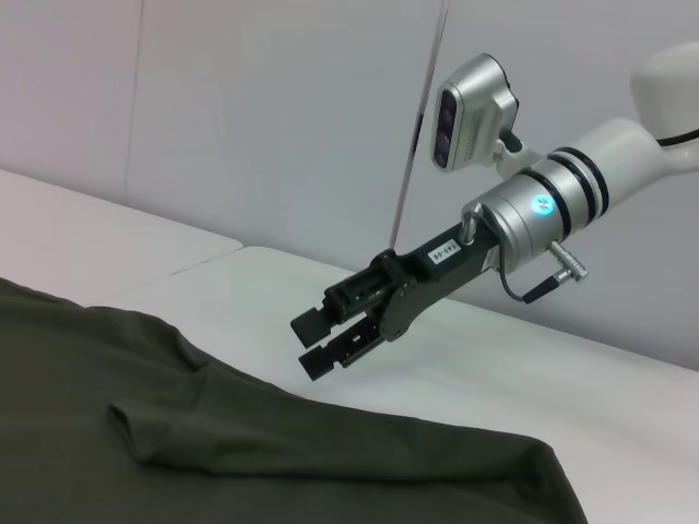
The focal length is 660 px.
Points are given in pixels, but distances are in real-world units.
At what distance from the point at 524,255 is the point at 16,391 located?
1.135ft

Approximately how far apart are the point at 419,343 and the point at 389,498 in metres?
0.267

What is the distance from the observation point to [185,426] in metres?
0.412

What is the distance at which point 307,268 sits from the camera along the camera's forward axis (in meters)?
0.809

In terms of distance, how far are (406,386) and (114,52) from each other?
0.614 metres

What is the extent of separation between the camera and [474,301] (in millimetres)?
792

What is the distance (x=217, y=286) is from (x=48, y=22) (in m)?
0.482

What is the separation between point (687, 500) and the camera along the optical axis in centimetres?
45.9

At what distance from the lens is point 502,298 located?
0.781m

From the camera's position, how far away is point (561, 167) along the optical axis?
0.473 metres

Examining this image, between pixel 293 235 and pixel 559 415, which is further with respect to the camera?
pixel 293 235

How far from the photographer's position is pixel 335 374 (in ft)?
1.779

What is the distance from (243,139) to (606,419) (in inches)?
21.08

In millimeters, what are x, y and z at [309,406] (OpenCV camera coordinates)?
(-22, 96, 456)

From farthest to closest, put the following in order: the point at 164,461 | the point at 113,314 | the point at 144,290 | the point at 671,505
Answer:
the point at 144,290, the point at 113,314, the point at 671,505, the point at 164,461

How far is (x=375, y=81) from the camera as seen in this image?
0.767 metres

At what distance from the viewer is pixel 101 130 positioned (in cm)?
91.4

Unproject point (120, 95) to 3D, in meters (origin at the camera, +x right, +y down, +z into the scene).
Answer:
(-0.294, -0.228, 0.891)

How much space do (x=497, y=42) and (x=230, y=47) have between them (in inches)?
12.68

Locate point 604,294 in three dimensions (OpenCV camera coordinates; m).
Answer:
(0.292, 0.031, 0.747)

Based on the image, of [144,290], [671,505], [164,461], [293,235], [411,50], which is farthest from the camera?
[293,235]

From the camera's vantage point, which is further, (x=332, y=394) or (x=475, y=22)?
(x=475, y=22)

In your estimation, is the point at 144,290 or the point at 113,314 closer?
the point at 113,314
